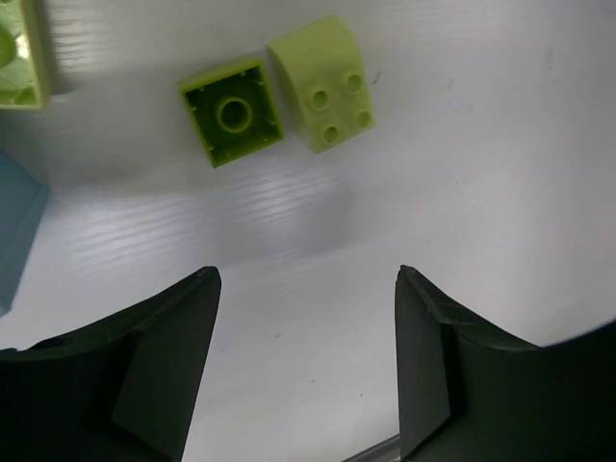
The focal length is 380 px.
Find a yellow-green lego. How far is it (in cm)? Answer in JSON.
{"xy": [318, 60], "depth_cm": 15.0}
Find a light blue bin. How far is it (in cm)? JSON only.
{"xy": [24, 196], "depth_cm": 13.1}
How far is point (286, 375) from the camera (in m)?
0.26
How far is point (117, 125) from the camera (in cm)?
14.9
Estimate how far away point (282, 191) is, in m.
0.19
